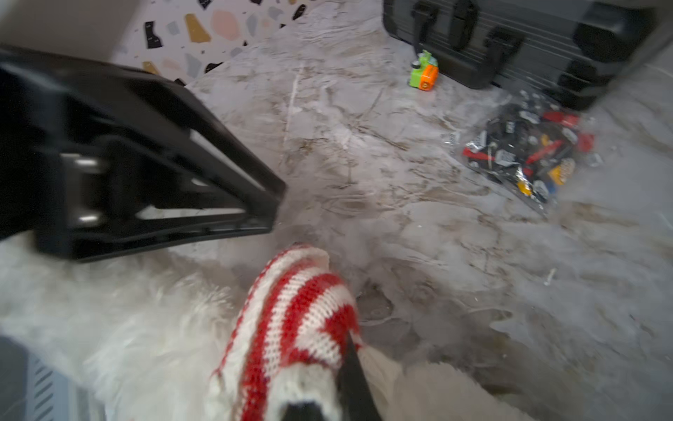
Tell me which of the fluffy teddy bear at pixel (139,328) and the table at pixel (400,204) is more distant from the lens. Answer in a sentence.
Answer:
For the fluffy teddy bear at pixel (139,328) versus the table at pixel (400,204), the deeper object is the table.
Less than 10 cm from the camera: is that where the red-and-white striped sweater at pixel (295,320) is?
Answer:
yes
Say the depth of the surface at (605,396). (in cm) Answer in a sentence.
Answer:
The surface at (605,396) is at a depth of 16 cm.
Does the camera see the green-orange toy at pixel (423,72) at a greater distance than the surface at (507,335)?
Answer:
yes
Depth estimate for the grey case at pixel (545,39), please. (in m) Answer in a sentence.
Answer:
The distance between the lens and the grey case at pixel (545,39) is 0.25 m.
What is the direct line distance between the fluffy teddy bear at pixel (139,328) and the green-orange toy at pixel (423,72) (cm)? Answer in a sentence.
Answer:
The distance from the fluffy teddy bear at pixel (139,328) to the green-orange toy at pixel (423,72) is 38 cm.
